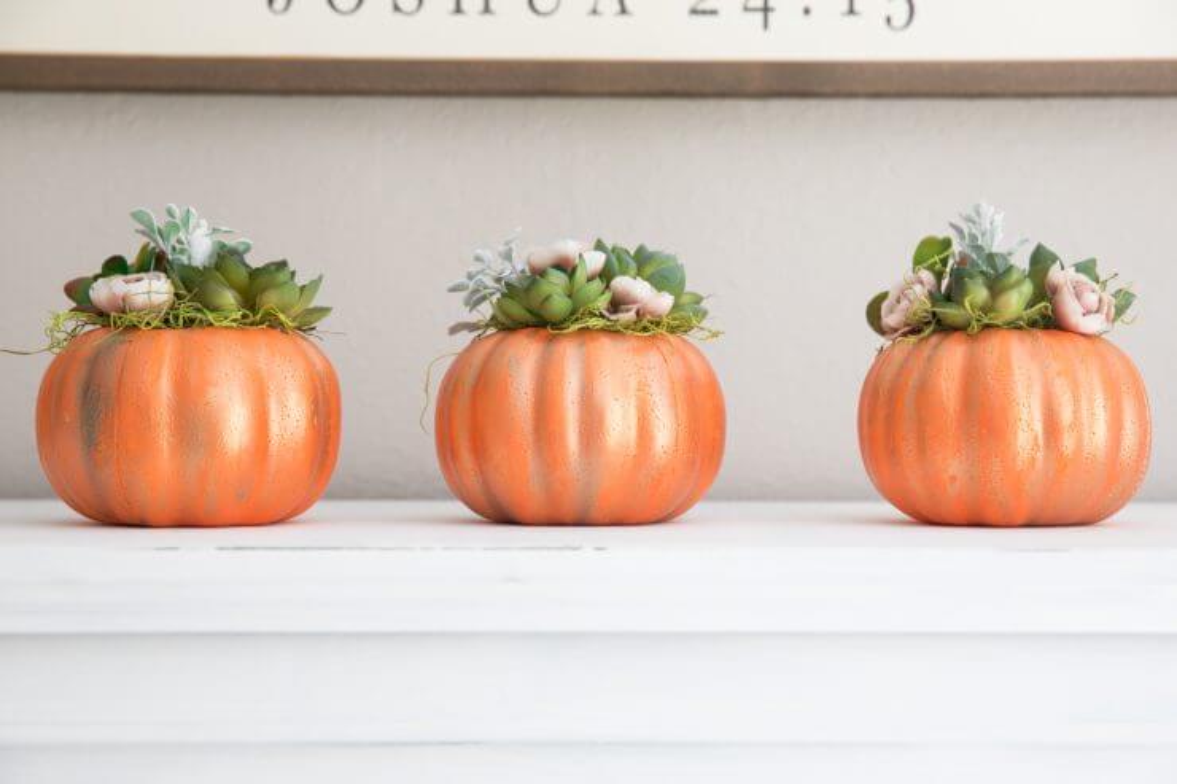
Can you tell how far the orange pumpkin at column 190, row 426 is from the camera, in centimetres? Reply in plain English. Answer: Measured from the camera, the orange pumpkin at column 190, row 426 is 74.0 cm away.
What is the true 3D distance from the green moss at column 169, row 322 to the cream colored flower at column 132, row 293, in centimetres? Reply in plain English. Answer: The distance of the green moss at column 169, row 322 from the cream colored flower at column 132, row 293 is about 1.9 cm.
What's the depth of the succulent arrangement at column 188, row 283 in this frame, in centimetres? Reply in plain English. Answer: The succulent arrangement at column 188, row 283 appears at a camera distance of 76.0 cm.
How far is the surface at column 185, row 91 from where the picture was taken, in centimetres? Reply in plain English. Answer: The surface at column 185, row 91 sits 95.8 cm from the camera.
Can you tell how far the green moss at column 169, row 322 is from the camera, in centimetres? Reply in plain English. Answer: Seen from the camera, the green moss at column 169, row 322 lies at a depth of 75.9 cm.
Camera-to-silvery green foliage at column 186, row 236 range, in centimetres? Reply in plain English. Answer: The distance between the lens and the silvery green foliage at column 186, row 236 is 77.5 cm.
whats closer to the camera the surface at column 883, row 148 or the surface at column 1104, row 558
Reply in plain English. Answer: Of the two, the surface at column 883, row 148 and the surface at column 1104, row 558, the one nearest the camera is the surface at column 1104, row 558.
Could you tell me how far apart the orange pumpkin at column 190, row 426 and the silvery green foliage at column 186, row 236 really are, in centimetres? Reply in plain English. Answer: In the real scene, the orange pumpkin at column 190, row 426 and the silvery green foliage at column 186, row 236 are separated by 8.8 cm, point to point.
